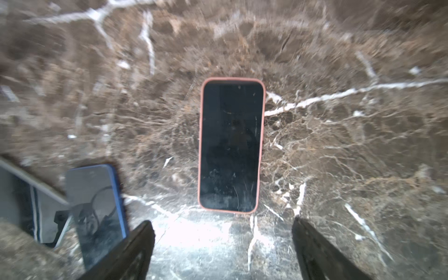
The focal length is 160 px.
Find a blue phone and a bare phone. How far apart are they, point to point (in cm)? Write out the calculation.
Blue phone: pixel (94, 198), depth ≈ 20.5 cm
Bare phone: pixel (232, 97), depth ≈ 18.0 cm
Offset in the image plane ≈ 21.5 cm
Depth offset = 20.5 - 18.0 = 2.5 cm
Distance = sqrt(offset in the image plane^2 + depth offset^2) = sqrt(21.5^2 + 2.5^2) = 21.6 cm
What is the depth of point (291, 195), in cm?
19.3
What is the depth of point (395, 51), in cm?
17.2
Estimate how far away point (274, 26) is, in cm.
18.0
